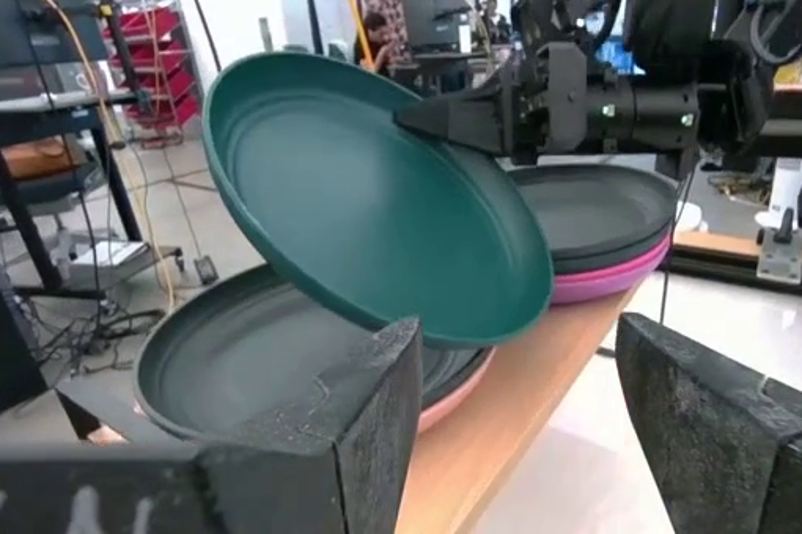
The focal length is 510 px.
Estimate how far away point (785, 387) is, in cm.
7.0
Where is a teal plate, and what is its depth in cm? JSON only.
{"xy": [381, 212], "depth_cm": 29.5}
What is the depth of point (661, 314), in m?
0.600
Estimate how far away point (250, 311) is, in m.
0.330
